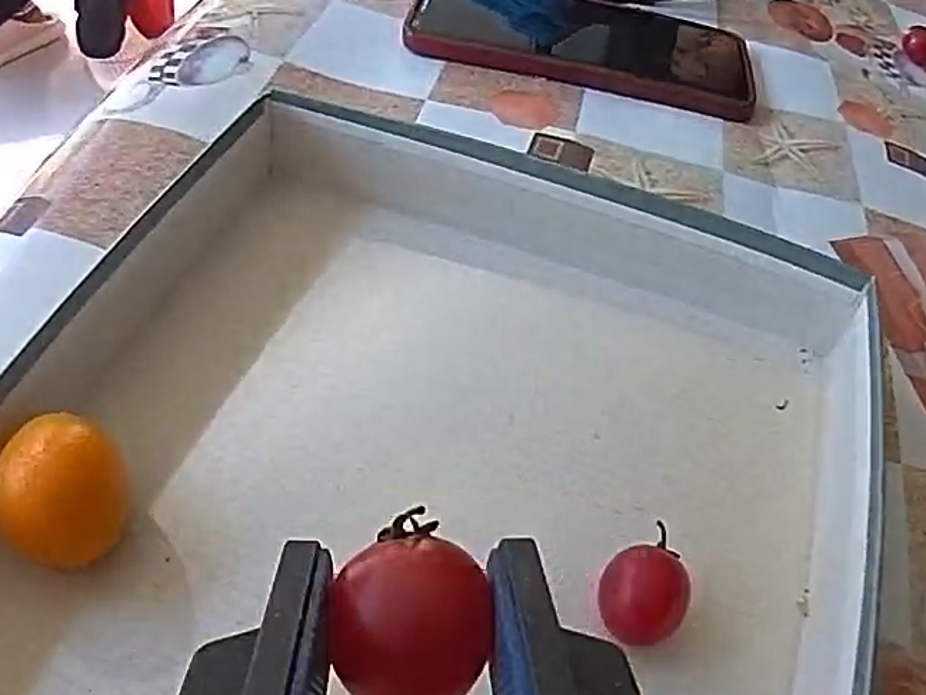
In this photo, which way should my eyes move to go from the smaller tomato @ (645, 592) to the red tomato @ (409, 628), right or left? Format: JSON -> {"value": "left"}
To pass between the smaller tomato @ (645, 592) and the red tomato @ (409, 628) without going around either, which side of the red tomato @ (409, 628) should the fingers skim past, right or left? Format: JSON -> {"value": "right"}
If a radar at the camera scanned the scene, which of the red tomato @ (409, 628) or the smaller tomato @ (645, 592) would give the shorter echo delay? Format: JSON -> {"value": "the red tomato"}
